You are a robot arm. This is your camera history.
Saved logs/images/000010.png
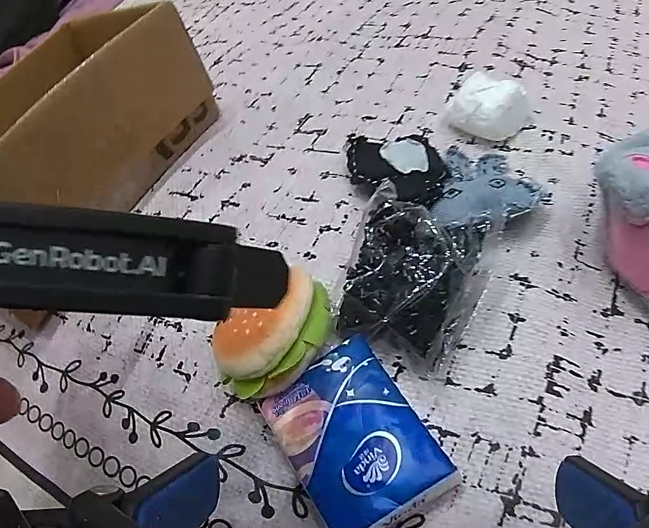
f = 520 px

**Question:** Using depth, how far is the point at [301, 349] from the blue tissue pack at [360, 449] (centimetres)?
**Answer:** approx 4.4 cm

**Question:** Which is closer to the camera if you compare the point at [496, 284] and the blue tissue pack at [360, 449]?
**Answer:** The blue tissue pack at [360, 449] is the nearer one.

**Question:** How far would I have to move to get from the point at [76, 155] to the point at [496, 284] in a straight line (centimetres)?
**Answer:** Around 23.5 cm.

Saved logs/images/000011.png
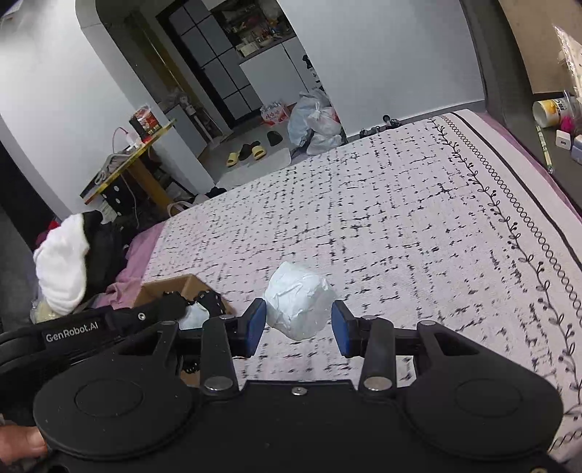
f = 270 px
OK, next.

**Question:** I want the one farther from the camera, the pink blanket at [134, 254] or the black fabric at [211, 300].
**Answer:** That would be the pink blanket.

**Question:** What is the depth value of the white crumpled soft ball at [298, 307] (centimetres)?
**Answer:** About 13.1 cm from the camera.

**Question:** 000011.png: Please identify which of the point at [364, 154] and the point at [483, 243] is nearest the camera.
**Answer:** The point at [483, 243] is the nearer one.

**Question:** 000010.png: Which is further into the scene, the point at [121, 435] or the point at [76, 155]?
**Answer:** Probably the point at [76, 155].

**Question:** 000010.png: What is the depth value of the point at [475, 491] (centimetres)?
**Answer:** Roughly 17.9 cm.

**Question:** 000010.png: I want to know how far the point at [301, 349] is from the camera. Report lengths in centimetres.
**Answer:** Looks like 19.7 cm.

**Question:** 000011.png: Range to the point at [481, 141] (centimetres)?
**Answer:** I'd say 38.8 cm.

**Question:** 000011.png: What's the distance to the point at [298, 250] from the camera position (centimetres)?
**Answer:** Its depth is about 43.5 cm.

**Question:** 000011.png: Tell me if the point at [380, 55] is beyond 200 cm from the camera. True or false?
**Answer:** False.

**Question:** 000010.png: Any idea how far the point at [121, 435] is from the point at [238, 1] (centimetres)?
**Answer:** About 50.5 cm.

